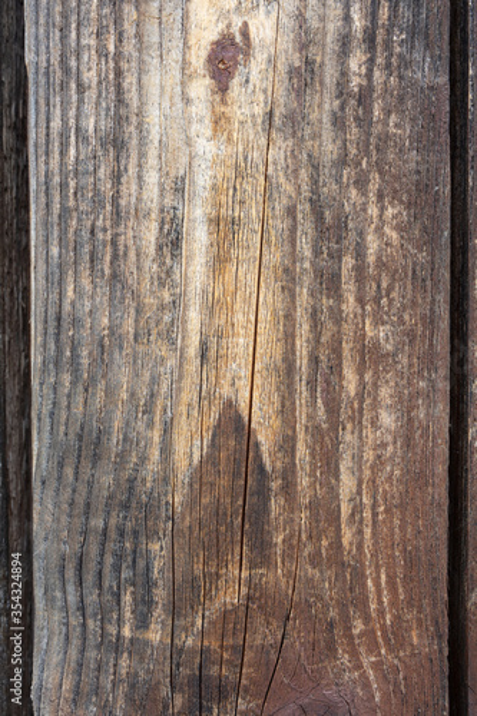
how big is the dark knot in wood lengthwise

2.0 cm

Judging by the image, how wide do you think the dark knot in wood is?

1.1 cm

